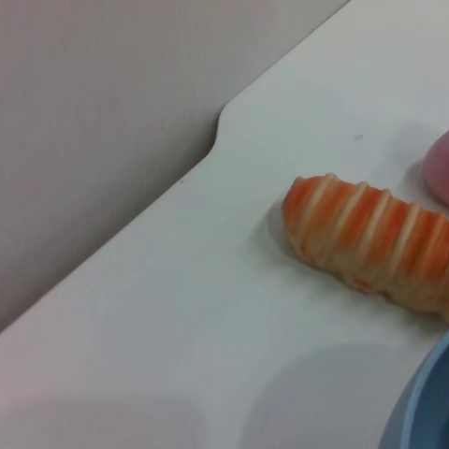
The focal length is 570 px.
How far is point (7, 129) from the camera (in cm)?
28.1
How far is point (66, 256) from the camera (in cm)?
37.7
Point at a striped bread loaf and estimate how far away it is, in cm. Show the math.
Pixel: (404, 245)
Endpoints: (384, 295), (419, 206)
Size in the image = √((419 - 384)² + (295 - 206)²) = 96 px
Real size ≈ 5.6 cm
Depth = focal length · real size / size in the image = 570 · 5.6 / 96 = 33.2 cm
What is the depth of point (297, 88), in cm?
46.4
